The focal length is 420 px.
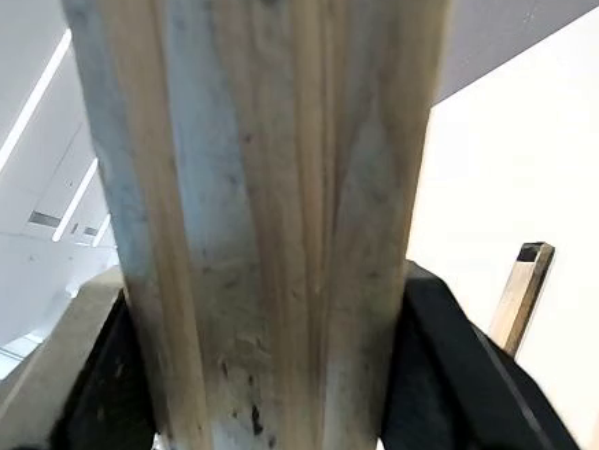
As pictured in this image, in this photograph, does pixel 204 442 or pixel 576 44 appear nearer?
pixel 204 442

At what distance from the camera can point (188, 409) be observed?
7.2 centimetres

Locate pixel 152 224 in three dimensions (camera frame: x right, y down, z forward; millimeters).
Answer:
(-21, 0, 59)

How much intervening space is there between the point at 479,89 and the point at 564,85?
17.5cm

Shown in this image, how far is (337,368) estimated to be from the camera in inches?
2.70

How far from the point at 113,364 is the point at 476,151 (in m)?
0.568

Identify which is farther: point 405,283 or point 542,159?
point 542,159

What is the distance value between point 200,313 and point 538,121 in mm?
503

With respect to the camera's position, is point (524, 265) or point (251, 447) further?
point (524, 265)

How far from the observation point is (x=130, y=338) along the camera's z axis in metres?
0.069

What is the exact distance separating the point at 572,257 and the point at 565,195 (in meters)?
0.066

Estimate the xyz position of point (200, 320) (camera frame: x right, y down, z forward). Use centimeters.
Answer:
(-1.6, 1.5, 6.4)

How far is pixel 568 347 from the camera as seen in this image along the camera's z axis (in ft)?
1.037

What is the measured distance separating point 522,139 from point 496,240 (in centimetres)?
12.5

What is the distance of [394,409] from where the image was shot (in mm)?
74

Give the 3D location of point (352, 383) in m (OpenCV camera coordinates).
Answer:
(0.009, 0.027, 0.071)

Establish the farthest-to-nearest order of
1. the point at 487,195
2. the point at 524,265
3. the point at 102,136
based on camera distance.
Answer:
the point at 487,195, the point at 524,265, the point at 102,136

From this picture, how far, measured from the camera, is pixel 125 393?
66 millimetres

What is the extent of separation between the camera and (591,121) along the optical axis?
1.314 feet

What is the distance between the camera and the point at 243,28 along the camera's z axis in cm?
5.0

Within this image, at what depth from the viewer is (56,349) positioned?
0.060 m

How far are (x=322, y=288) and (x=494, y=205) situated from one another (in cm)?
46.3

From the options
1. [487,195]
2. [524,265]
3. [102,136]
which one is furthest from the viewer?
[487,195]
